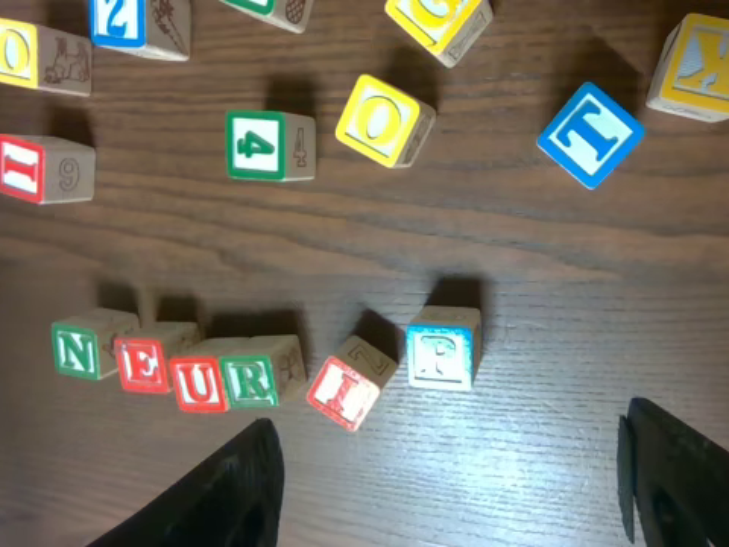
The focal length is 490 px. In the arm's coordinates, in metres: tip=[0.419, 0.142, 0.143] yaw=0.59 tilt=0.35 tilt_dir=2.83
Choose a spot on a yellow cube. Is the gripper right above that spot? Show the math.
Yellow cube: pixel (385, 128)
Spot straight below the gripper: (508, 296)
Error right in the picture ≈ -0.050 m
Error up in the picture ≈ 0.076 m
Picture right, in the arm's axes = (cos(yaw), sin(yaw)) = (cos(0.59), sin(0.59)) = (0.831, 0.556)
Picture up, in the arm's axes = (-sin(yaw), cos(yaw)) = (-0.556, 0.831)
Move = error right × picture right + error up × picture up = -0.050 × (0.831, 0.556) + 0.076 × (-0.556, 0.831) = (-0.084, 0.035) m
Goal = tip + move = (0.419, 0.142) + (-0.084, 0.035) = (0.335, 0.177) m
Length of the move = √((-0.084)² + 0.035²) = 0.091 m
Lined up (within 0.02 m)? 0.091 ≥ 0.02, so no
